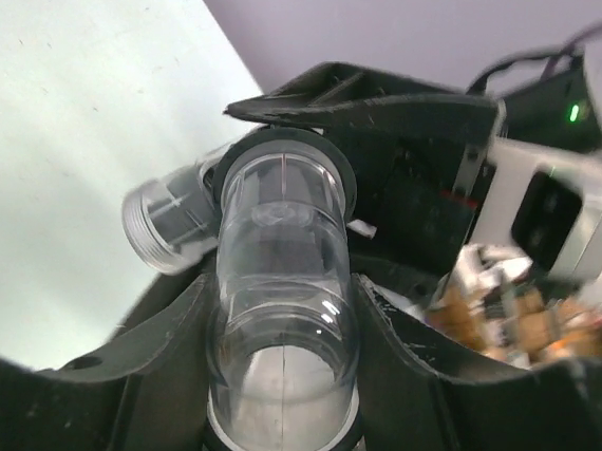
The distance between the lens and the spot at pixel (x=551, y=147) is 241 millimetres.
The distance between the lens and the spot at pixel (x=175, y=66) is 565 millimetres.
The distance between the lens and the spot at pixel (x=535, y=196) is 198 millimetres.
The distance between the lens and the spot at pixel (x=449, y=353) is 79 millimetres.
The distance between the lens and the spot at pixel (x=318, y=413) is 111 millimetres.
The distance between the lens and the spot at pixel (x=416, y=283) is 228 millimetres.
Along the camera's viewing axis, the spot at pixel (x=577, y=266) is 182 millimetres out.
